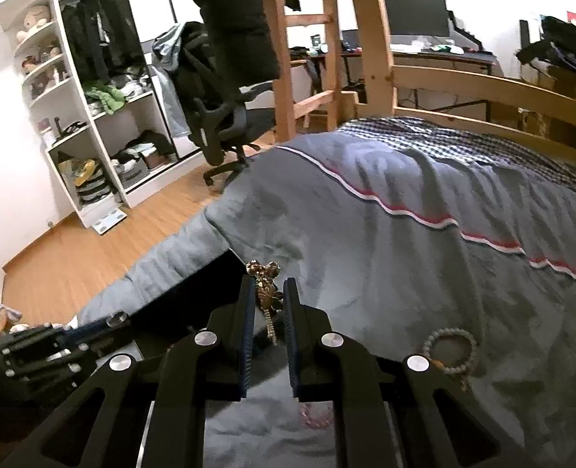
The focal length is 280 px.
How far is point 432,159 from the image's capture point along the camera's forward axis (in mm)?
530

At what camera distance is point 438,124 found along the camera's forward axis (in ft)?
2.397

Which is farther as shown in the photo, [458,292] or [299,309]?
[458,292]

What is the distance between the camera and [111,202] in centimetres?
190.0

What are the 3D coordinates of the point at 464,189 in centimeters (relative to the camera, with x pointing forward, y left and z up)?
(44.5, -33.6, 7.9)

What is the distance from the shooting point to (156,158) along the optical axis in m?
2.091

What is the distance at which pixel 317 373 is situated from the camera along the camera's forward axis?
0.072m

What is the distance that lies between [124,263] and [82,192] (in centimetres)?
91.8

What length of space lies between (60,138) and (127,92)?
650mm

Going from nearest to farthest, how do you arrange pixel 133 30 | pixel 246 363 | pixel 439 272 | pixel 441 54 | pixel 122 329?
pixel 246 363, pixel 122 329, pixel 439 272, pixel 441 54, pixel 133 30

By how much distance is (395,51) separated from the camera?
129.4 centimetres

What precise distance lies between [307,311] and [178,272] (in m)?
0.345

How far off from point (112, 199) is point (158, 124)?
0.747 m

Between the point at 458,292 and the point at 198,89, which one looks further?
the point at 198,89

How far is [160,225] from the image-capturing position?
5.319 feet

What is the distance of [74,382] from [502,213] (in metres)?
0.576

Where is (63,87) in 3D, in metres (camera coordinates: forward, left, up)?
(1.391, 1.733, 1.121)

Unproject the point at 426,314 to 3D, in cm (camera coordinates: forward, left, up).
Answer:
(30.5, -17.3, -10.1)

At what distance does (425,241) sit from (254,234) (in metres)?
0.259

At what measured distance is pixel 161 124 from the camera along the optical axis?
201.9 cm

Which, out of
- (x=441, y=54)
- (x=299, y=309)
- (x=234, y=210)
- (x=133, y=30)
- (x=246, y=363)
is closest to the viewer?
(x=246, y=363)

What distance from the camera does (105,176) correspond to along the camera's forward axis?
6.099ft

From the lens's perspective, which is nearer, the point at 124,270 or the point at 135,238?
the point at 124,270
